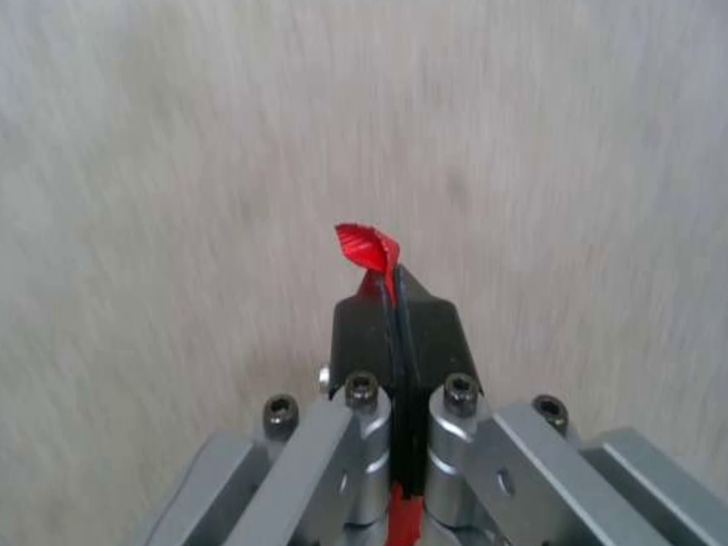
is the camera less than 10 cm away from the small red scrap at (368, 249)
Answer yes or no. no
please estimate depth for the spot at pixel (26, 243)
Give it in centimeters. ~19.0 cm
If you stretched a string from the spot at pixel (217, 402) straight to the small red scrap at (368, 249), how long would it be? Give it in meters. ~0.090 m
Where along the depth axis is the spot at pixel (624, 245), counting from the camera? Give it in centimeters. ~25.0 cm
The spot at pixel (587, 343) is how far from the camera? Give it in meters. ~0.215 m
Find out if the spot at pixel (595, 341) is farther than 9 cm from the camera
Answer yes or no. yes
